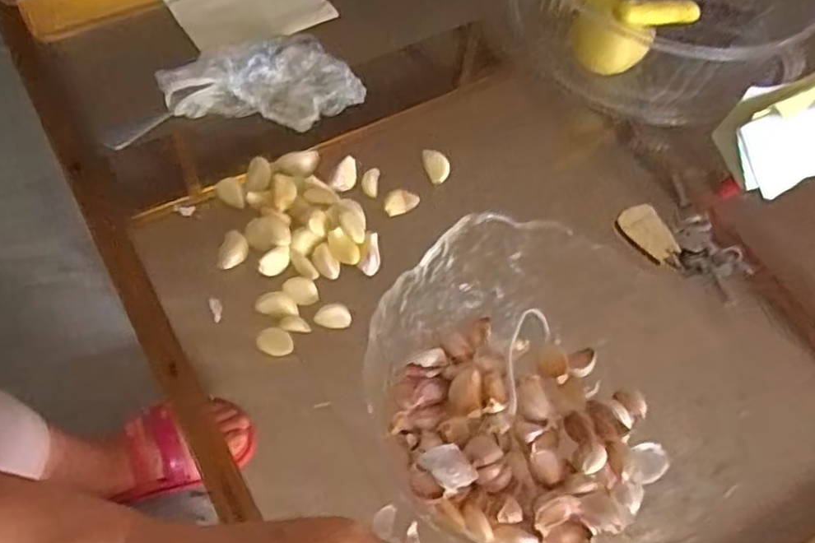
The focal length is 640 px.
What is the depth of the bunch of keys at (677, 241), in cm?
46.4
